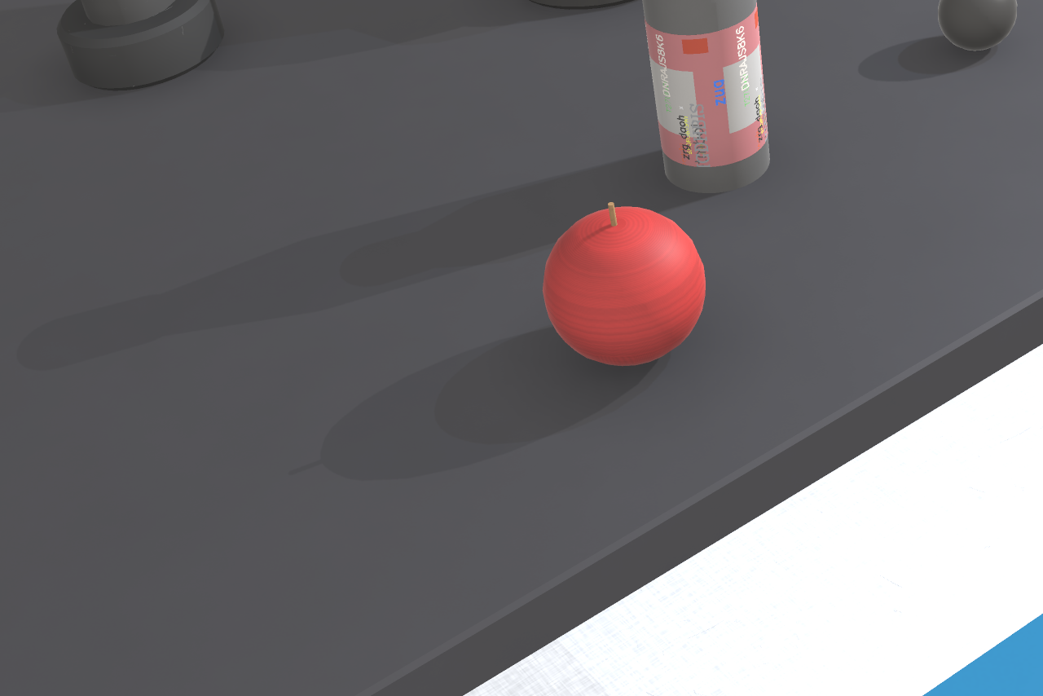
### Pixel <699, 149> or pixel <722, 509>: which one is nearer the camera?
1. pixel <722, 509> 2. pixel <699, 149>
1.

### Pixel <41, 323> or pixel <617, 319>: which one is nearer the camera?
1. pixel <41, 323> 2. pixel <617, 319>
2.

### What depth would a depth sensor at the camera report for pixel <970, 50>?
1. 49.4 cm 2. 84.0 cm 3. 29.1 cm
2.

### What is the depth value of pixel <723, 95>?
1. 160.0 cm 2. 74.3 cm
2.

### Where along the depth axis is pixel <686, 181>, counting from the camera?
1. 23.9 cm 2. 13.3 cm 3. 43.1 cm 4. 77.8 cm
4.

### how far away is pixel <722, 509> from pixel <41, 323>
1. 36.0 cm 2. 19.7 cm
1.

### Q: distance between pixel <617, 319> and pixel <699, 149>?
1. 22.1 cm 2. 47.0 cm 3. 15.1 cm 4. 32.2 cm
3.

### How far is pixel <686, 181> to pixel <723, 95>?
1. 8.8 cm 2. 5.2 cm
2.

